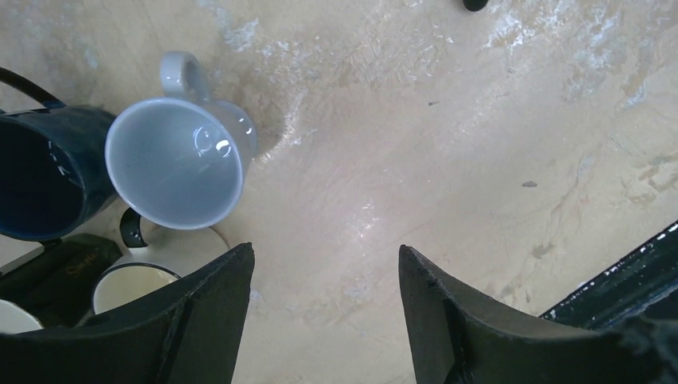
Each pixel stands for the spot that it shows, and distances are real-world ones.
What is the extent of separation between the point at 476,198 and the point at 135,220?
0.961ft

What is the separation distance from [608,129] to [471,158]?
0.12m

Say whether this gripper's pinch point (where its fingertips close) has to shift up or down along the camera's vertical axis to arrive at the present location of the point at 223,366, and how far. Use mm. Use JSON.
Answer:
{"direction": "down", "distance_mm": 31}

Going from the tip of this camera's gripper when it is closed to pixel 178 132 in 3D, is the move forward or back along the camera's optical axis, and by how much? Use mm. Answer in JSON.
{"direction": "forward", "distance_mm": 100}

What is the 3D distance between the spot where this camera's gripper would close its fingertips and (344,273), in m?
0.22

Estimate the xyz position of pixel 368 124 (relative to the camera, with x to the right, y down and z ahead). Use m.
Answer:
(0.021, -0.062, 0.302)

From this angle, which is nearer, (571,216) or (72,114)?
(72,114)

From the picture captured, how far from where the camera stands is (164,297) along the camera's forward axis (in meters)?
0.09

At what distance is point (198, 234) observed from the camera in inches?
12.80

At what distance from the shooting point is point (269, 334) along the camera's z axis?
0.39 m

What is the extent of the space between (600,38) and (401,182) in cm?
19.9

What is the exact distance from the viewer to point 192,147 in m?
0.27

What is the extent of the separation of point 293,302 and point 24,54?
1.057ft

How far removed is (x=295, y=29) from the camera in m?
0.27

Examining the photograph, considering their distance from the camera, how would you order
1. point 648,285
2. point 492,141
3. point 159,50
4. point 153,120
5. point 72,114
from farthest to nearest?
point 648,285 > point 492,141 > point 159,50 > point 72,114 > point 153,120

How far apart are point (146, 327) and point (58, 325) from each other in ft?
0.85

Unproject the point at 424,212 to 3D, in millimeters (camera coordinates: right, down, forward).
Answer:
(77, 17, 334)

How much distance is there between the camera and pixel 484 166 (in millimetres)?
318

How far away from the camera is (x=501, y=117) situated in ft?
0.99

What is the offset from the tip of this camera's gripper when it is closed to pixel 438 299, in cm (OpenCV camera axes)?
(3.3, 0.3, -5.9)

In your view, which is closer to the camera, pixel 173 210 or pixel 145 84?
pixel 173 210

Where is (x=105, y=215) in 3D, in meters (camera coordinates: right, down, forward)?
(-0.232, 0.020, 0.330)

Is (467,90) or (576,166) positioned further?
(576,166)

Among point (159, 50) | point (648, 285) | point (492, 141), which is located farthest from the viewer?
point (648, 285)

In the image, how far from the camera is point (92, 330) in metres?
0.06

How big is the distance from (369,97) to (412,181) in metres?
0.09

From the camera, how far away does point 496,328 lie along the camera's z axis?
6.5cm
